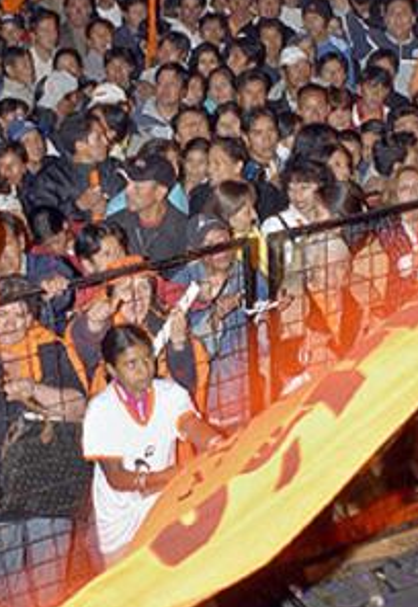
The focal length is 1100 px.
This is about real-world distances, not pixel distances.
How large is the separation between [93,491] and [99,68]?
7.02 meters

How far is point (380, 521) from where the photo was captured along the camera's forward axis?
6.18 m

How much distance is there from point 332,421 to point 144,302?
255 centimetres

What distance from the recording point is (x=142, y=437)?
4.99 m

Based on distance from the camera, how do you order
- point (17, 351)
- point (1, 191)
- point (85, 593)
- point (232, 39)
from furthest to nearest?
point (232, 39) > point (1, 191) > point (17, 351) > point (85, 593)

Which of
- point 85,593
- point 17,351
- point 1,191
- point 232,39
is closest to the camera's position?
point 85,593

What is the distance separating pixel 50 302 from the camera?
556 centimetres

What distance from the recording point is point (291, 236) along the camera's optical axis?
4.97m

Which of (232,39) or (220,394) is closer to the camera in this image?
(220,394)

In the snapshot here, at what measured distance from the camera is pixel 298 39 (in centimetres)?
1106

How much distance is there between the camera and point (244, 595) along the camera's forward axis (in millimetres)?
5793

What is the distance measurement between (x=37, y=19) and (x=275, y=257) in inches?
255

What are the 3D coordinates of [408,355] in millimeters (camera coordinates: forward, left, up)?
(3226, -574, -148)

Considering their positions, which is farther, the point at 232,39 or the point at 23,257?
the point at 232,39

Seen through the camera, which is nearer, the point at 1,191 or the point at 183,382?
the point at 183,382

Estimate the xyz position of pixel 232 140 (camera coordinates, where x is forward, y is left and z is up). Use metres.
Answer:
(7.40, -0.16, 1.10)

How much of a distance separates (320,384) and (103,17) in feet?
32.8

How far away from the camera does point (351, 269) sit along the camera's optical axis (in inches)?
230

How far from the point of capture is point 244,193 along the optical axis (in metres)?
6.65

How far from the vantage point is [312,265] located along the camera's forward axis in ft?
18.8

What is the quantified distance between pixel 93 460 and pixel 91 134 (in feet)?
10.7

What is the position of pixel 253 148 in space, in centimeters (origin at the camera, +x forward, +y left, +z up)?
(807, -32, 114)

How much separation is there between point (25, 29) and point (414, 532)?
292 inches
